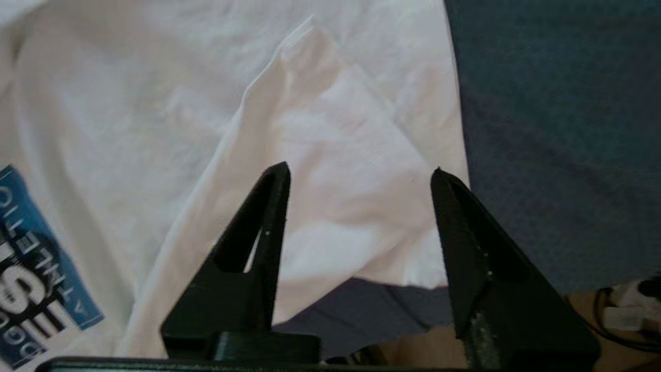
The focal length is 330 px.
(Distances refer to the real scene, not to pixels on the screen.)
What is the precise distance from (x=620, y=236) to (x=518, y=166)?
84mm

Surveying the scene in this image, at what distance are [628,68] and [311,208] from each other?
19.2 centimetres

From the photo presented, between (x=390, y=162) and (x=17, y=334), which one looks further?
(x=17, y=334)

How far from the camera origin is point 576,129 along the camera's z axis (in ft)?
0.618

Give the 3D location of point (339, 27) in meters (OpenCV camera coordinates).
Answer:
(0.004, -0.093, 0.192)

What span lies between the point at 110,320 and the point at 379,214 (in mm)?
223

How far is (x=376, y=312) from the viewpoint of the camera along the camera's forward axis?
0.252m

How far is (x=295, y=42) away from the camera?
0.646ft

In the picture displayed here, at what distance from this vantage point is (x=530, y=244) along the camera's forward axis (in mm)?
215

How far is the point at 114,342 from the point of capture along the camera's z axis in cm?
26.9

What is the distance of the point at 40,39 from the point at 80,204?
0.111m

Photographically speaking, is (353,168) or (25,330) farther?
(25,330)

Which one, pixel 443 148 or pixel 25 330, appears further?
pixel 25 330

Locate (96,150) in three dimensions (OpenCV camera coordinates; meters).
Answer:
(-0.160, -0.025, 0.224)

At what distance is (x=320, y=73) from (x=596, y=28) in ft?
0.497

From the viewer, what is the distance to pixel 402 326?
26.0 centimetres

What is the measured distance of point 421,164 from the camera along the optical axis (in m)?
0.198

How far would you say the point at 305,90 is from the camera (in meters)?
0.200

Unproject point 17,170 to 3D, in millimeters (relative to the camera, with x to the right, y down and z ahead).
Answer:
(-241, -13, 253)

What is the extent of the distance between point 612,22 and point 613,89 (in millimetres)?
34

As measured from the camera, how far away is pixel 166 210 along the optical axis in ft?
0.718
